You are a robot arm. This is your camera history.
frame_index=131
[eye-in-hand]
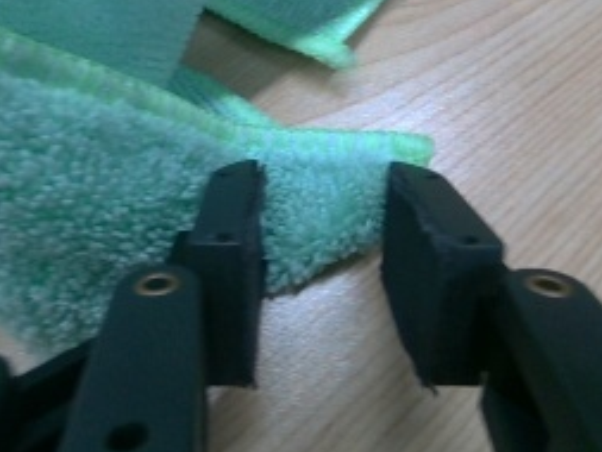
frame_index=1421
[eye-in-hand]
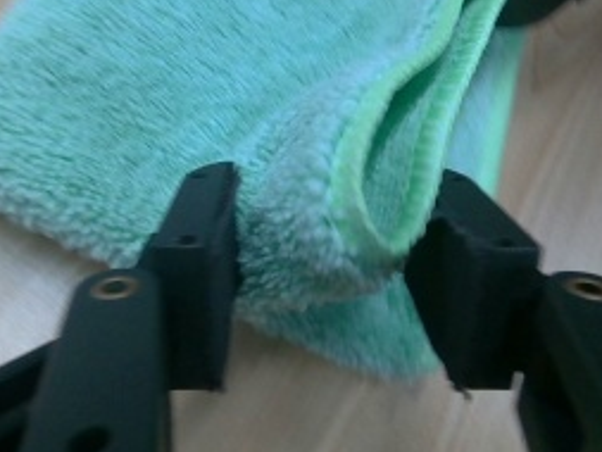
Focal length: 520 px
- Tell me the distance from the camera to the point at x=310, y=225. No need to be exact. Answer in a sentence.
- Its depth is about 3 in.
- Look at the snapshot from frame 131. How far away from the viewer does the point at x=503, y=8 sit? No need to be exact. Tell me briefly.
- Somewhere near 6 in.
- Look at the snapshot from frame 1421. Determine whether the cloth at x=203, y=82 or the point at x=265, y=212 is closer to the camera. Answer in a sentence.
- It's the point at x=265, y=212.
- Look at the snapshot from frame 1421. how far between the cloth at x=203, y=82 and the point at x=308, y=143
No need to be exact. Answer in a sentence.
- The distance is about 2 in.
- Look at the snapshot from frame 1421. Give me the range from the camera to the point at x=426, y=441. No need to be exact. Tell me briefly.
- 5 in or so.
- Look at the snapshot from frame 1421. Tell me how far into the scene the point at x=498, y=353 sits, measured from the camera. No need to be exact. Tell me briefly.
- Maybe 3 in.
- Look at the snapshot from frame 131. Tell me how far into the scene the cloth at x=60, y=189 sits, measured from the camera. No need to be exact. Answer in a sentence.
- It's roughly 3 in from the lens.
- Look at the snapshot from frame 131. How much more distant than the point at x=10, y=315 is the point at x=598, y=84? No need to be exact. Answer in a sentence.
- It's 2 in farther away.
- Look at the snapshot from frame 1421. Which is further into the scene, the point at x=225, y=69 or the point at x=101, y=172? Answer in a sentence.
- The point at x=225, y=69 sits farther back.
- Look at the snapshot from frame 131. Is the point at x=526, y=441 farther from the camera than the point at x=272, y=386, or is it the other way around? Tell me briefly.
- Probably the point at x=272, y=386.
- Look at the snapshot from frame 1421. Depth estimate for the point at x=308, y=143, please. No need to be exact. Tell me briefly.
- Maybe 4 in.
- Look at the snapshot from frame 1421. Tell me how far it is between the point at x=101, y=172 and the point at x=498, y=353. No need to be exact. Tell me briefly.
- About 3 in.
